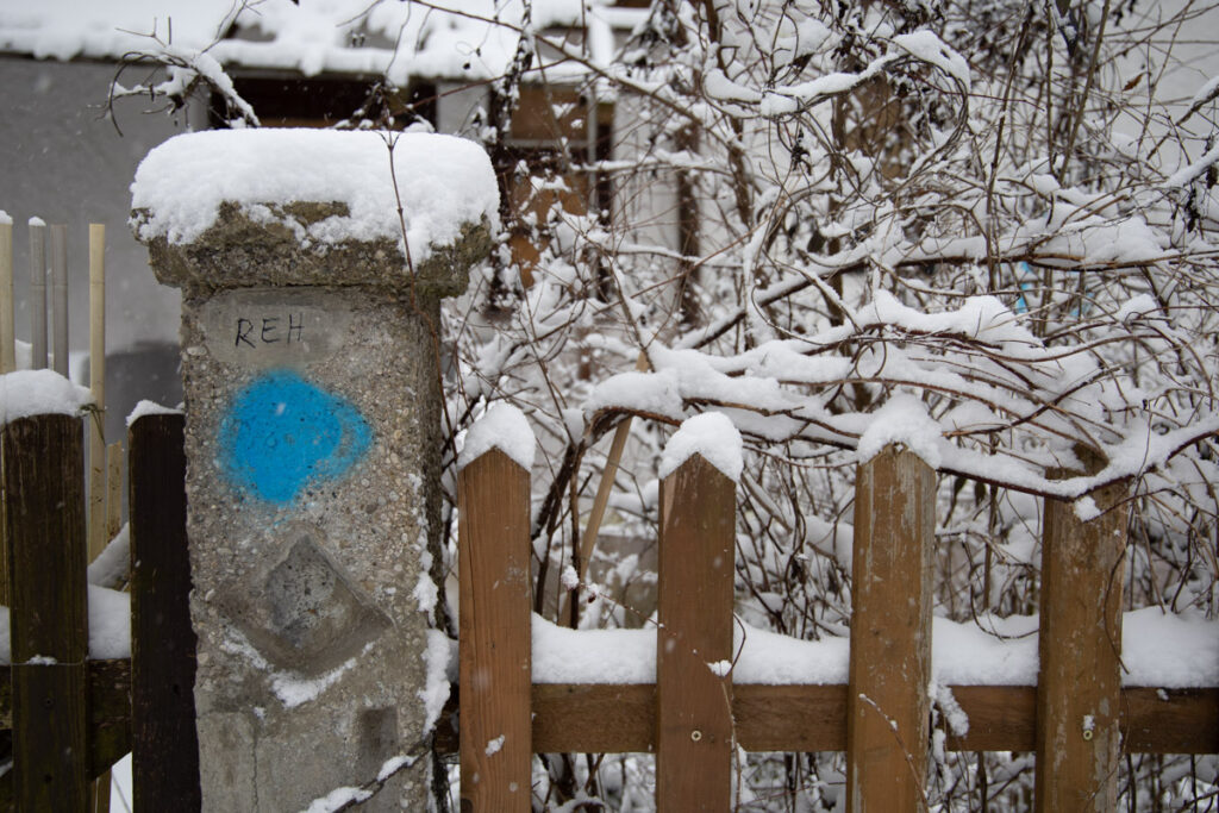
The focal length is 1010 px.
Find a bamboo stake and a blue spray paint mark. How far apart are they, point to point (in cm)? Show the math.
Bamboo stake: at (97, 389), depth ≈ 146.2 cm
Blue spray paint mark: at (289, 437), depth ≈ 121.6 cm
Offset across the image ≈ 36.2 cm
Depth offset = 146.2 - 121.6 = 24.6 cm
Total distance = √(offset across the image² + depth offset²) = √(36.2² + 24.6²) = 43.8 cm
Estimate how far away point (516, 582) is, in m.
1.29
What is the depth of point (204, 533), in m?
1.23
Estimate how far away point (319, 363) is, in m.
1.22
